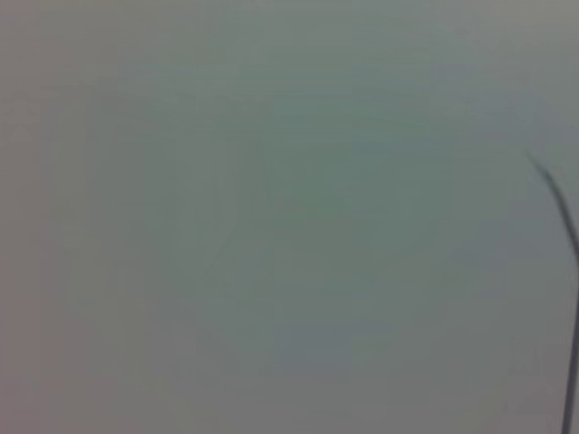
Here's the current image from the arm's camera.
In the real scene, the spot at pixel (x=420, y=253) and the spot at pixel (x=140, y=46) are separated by 17.7 cm, point to point.
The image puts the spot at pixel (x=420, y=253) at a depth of 38.1 cm.
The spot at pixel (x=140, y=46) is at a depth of 37.3 cm.
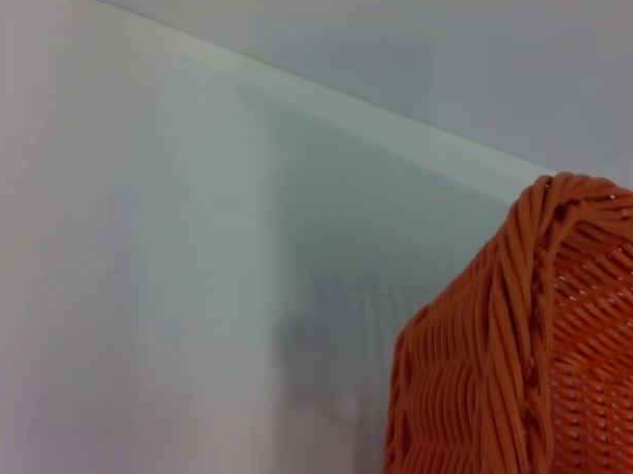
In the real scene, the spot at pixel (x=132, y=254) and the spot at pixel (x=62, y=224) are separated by 2.9 cm, point to point.
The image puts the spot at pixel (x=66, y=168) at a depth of 26.4 cm.
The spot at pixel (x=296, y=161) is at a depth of 34.8 cm.
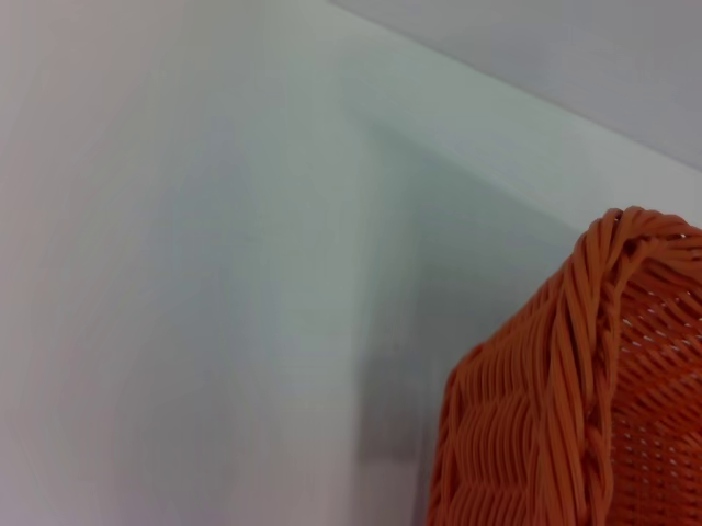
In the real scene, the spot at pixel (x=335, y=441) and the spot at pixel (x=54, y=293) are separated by 11.2 cm, point to point.
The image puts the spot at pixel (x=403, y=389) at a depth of 27.6 cm.
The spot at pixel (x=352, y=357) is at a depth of 26.9 cm.
